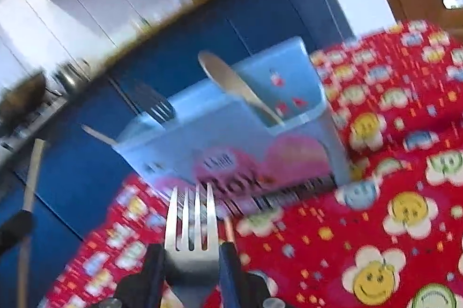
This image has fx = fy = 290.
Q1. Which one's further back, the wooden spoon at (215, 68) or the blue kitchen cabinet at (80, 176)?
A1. Farther: the blue kitchen cabinet

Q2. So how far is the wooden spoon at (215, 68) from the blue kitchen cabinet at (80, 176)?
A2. My estimate is 64.8 centimetres.

